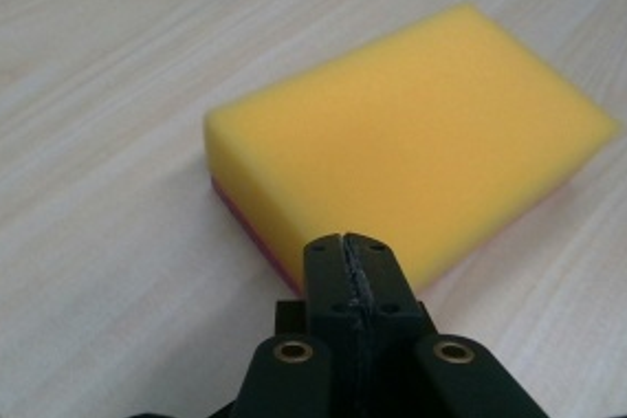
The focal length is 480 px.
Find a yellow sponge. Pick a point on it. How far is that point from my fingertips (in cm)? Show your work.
Where the fingertips would meet: at (344, 269), depth: about 11.2 cm
Yellow sponge: at (399, 148), depth: about 11.8 cm
Ahead = object depth - fingertip depth = 11.8 - 11.2 = 0.6 cm
Right of the fingertips: about 1.4 cm
Down from the fingertips: about -3.0 cm
Distance = sqrt(ahead^2 + right^2 + down^2) = sqrt(0.6^2 + 1.4^2 + (-3.0)^2) = 3.4 cm
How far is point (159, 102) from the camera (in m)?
0.167
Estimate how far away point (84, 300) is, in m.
0.131
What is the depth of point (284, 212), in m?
0.104
